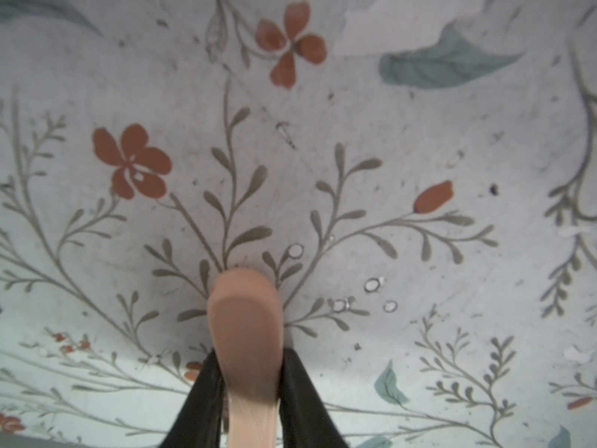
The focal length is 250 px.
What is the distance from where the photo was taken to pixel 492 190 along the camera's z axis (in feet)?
0.268

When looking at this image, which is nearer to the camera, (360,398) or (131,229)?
(131,229)

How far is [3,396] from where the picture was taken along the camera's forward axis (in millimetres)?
88

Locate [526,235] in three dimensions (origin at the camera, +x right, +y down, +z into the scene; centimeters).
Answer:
(6.8, 0.3, 8.9)

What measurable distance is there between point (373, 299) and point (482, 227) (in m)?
0.038

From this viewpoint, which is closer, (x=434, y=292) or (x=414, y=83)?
(x=414, y=83)

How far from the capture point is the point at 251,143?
6.5 centimetres

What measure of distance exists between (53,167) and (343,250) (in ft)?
0.280

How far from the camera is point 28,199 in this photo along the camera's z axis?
0.059m

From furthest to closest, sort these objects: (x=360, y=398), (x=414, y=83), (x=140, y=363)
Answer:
1. (x=360, y=398)
2. (x=140, y=363)
3. (x=414, y=83)

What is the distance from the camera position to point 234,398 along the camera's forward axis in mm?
85

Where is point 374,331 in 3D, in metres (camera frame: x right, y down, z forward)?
(0.027, 0.037, 0.097)

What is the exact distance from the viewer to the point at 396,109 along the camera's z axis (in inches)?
2.69

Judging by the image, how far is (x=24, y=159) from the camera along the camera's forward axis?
0.055 meters

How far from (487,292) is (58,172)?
0.137 metres

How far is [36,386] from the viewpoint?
8.8 cm

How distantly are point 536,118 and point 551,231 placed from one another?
3.5cm

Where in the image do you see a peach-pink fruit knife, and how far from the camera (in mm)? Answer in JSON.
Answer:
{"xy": [247, 322], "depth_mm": 77}
